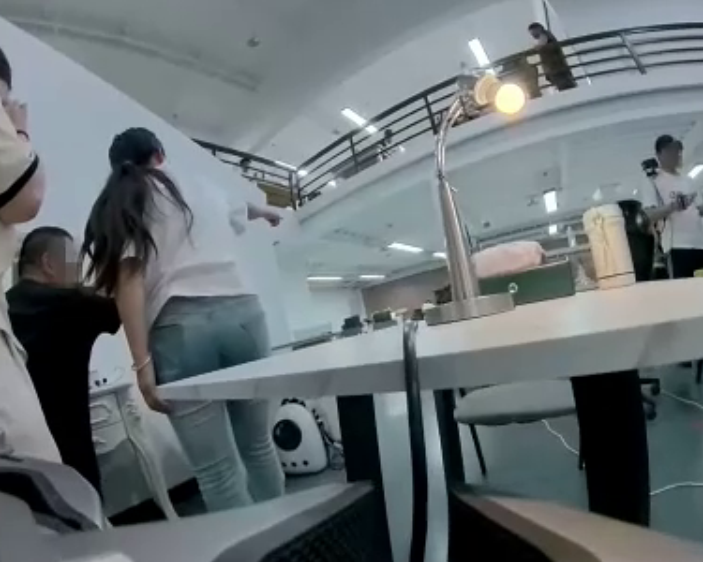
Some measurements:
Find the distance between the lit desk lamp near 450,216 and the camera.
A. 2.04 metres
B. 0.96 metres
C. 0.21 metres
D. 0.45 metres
D
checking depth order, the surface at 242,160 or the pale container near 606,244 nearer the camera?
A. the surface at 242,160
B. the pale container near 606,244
B
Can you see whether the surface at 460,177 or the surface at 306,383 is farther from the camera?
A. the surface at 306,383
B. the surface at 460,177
B
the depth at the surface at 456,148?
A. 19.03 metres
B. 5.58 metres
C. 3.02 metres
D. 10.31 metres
C
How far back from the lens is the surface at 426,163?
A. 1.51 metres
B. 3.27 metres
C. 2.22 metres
B
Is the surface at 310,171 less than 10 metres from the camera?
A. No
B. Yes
B
